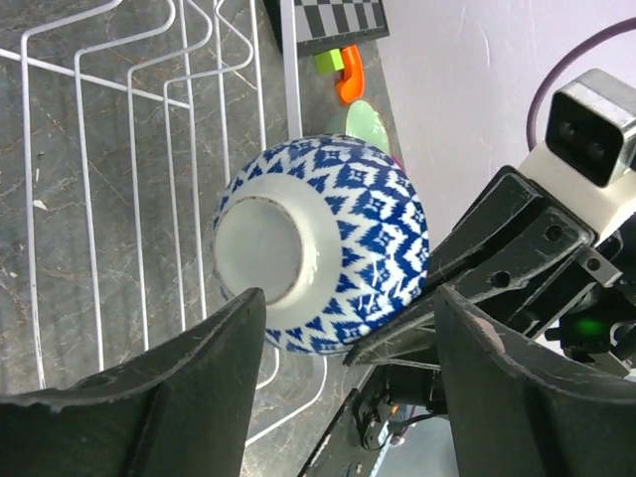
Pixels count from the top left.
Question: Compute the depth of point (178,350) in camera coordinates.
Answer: around 92 millimeters

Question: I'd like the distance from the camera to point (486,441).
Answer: around 87 millimeters

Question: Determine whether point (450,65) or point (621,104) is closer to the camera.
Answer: point (621,104)

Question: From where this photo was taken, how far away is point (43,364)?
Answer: around 258 millimeters

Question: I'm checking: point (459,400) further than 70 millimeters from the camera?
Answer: yes

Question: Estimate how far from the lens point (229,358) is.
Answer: around 105 millimeters

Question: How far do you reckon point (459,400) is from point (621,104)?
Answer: around 153 millimeters

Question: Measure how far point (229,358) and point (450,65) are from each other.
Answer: around 708 millimeters

